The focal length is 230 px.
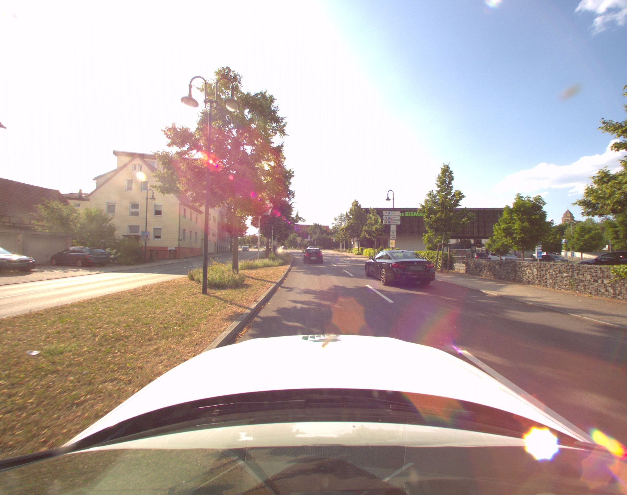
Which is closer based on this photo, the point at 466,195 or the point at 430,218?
the point at 466,195

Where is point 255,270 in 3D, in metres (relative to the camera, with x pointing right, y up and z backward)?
(-3.80, -1.46, -14.28)

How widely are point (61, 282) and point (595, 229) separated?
53.5 metres

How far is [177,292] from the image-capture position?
7190mm

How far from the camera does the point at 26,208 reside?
28.1 metres

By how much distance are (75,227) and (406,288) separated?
27432 millimetres

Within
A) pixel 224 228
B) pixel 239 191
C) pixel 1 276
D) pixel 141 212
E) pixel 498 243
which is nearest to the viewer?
pixel 239 191

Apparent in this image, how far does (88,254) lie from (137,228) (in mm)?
12552

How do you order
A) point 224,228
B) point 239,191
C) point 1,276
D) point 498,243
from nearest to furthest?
point 239,191
point 1,276
point 498,243
point 224,228

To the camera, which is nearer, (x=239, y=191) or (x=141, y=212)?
(x=239, y=191)

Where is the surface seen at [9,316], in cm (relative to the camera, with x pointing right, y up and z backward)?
(-683, -154, -519)

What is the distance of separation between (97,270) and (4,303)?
11456 mm

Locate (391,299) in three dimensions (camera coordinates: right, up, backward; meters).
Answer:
(2.13, -1.52, -6.81)

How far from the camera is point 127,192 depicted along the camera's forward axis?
91.2ft

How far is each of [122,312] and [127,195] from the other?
30157mm

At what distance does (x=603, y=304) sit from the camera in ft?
18.8

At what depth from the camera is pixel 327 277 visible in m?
11.8

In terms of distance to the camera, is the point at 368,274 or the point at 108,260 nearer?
the point at 368,274

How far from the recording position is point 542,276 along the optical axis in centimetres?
829

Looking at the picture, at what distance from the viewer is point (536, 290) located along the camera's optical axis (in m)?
7.53

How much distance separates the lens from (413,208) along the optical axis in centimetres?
4561

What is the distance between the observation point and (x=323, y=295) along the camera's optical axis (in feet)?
24.1

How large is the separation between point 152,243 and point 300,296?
93.3 feet
